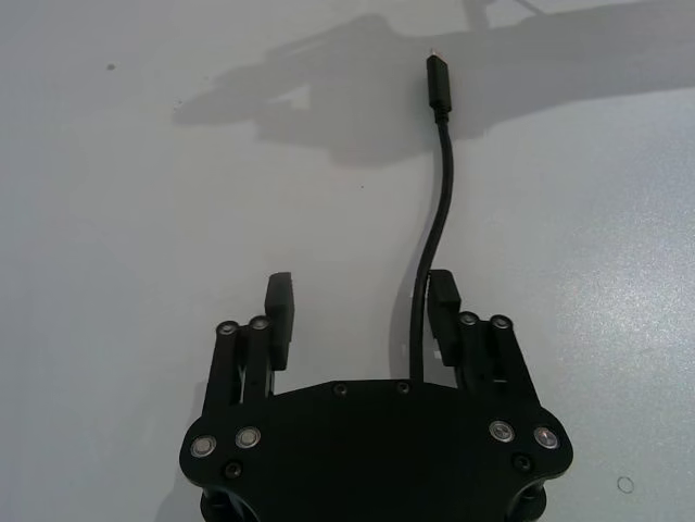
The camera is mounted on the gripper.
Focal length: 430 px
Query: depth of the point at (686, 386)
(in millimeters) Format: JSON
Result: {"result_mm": 167}
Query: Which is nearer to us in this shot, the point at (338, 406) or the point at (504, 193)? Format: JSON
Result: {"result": "point at (338, 406)"}
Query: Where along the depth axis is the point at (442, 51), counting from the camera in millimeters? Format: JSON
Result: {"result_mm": 244}
